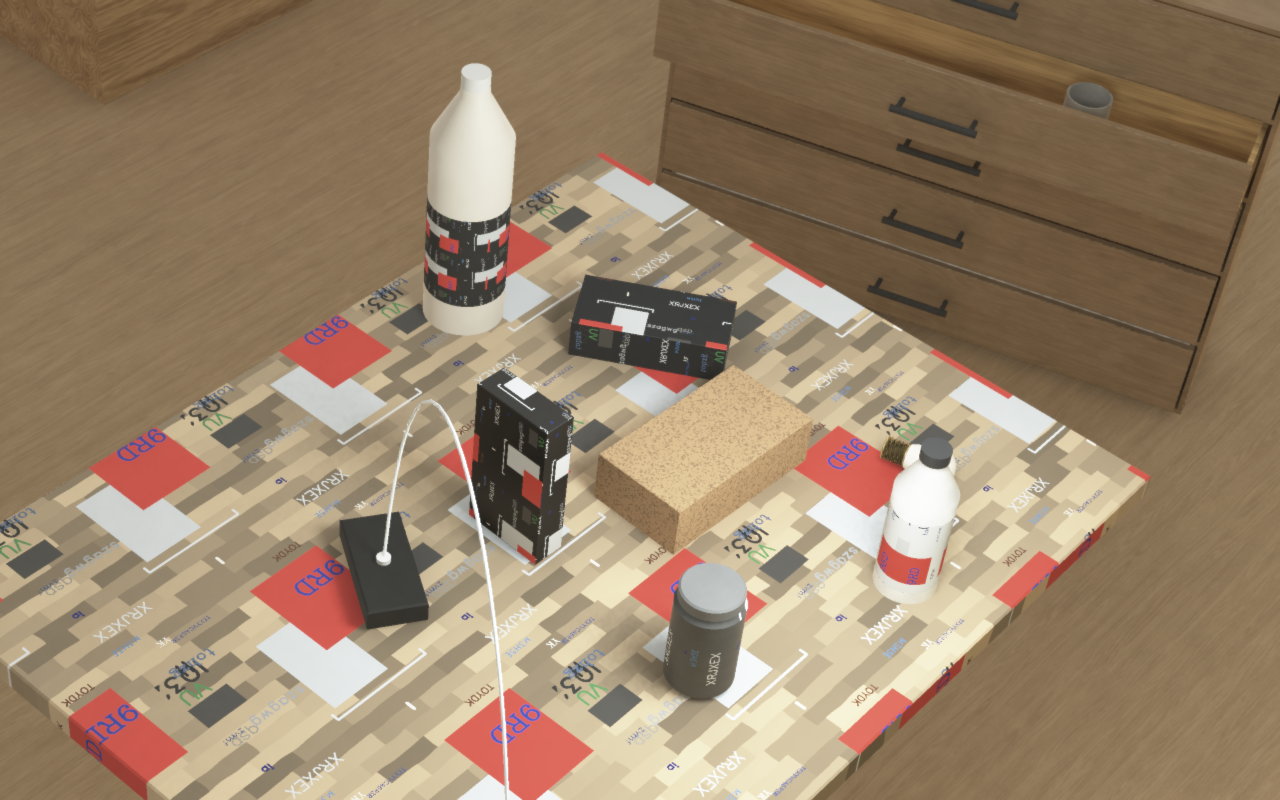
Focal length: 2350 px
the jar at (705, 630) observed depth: 2.11 m
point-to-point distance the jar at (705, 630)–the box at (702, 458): 0.27 m
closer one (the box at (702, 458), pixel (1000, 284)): the box at (702, 458)
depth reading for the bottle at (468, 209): 2.41 m
